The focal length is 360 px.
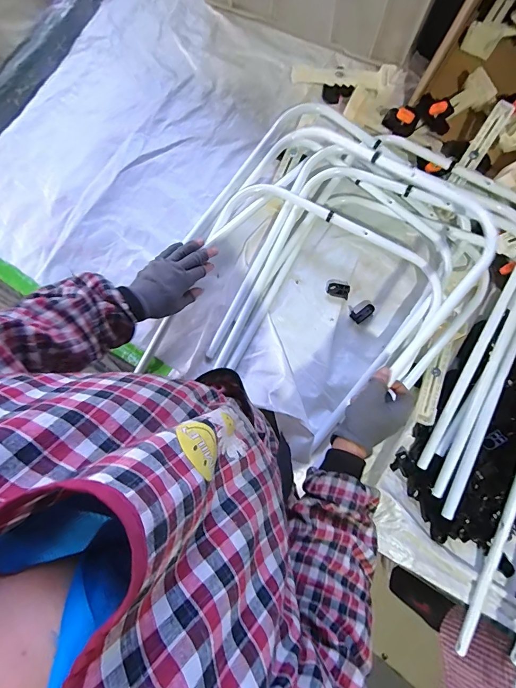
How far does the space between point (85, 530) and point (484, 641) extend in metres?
0.855

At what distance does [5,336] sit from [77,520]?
244 mm

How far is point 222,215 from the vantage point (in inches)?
25.35

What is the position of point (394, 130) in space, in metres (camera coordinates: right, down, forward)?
(0.263, -0.410, 0.695)

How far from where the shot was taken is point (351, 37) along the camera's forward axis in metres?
0.740

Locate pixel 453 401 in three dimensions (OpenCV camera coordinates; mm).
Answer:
(334, 98, 616)

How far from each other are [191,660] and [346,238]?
26.79 inches

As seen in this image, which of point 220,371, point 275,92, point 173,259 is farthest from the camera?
point 275,92

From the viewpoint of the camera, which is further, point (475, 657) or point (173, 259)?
point (475, 657)

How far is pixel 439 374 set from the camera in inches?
24.46

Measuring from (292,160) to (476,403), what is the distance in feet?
1.787

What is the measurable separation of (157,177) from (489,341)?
690mm

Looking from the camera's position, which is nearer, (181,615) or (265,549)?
(181,615)

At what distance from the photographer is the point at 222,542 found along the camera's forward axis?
20.8 centimetres

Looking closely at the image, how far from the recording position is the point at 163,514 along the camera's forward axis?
15.2 centimetres

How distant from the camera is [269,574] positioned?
22.4cm

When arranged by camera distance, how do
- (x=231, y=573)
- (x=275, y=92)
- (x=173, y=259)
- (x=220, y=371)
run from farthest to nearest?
1. (x=275, y=92)
2. (x=173, y=259)
3. (x=220, y=371)
4. (x=231, y=573)

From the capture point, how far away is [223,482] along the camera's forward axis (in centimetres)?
23.7

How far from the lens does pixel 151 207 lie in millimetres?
715

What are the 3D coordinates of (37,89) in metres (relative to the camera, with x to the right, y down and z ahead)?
(-0.464, -0.535, 0.760)

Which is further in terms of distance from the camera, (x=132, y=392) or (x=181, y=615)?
(x=132, y=392)

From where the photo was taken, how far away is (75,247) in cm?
69.6

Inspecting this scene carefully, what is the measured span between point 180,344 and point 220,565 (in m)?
0.504
